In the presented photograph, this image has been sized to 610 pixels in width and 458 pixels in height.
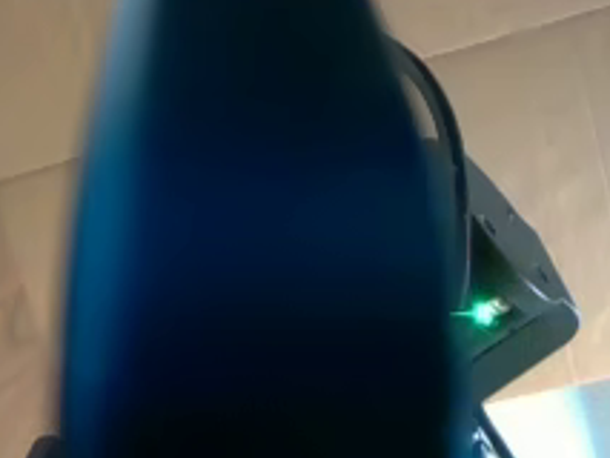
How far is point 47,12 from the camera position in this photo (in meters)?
0.968

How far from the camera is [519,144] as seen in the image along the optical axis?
3.311ft

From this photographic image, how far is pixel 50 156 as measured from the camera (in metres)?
1.016

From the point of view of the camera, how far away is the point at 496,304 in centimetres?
25.7

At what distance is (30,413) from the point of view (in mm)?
979

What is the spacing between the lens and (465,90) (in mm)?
991

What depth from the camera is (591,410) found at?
3771 millimetres

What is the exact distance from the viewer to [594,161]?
101.7 centimetres

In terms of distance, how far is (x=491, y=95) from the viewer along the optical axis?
3.258ft
